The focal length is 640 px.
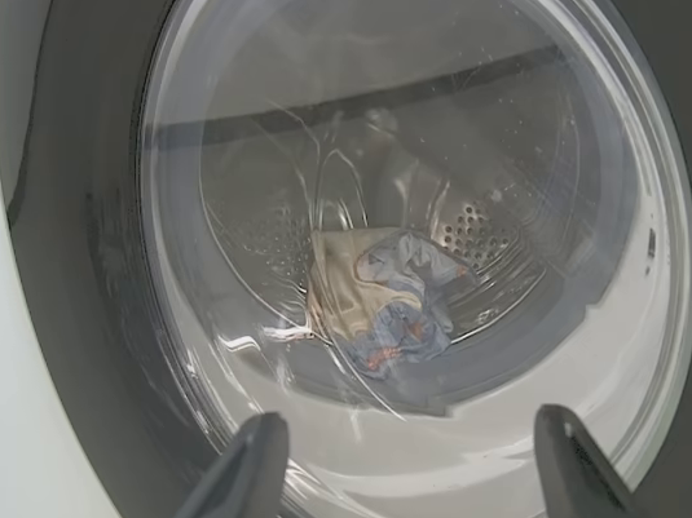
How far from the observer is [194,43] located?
359mm

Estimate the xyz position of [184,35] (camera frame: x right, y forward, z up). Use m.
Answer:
(-0.083, 0.353, 0.116)

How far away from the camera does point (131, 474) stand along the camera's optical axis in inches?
15.69

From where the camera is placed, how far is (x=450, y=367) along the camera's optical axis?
47.7 centimetres

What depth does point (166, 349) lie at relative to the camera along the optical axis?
408 millimetres

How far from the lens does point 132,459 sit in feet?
1.32

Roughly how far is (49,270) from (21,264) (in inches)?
0.67

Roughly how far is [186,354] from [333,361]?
113 millimetres

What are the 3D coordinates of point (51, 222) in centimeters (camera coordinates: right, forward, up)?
(-16.0, 37.1, 1.9)

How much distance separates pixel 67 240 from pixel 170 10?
137 millimetres

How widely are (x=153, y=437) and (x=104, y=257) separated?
0.12 m

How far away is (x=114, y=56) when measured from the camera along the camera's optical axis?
344mm

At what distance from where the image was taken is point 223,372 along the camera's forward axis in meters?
0.43

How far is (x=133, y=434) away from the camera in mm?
403

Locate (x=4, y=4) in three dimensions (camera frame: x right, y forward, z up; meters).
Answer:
(-0.164, 0.335, 0.122)

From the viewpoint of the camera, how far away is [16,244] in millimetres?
379
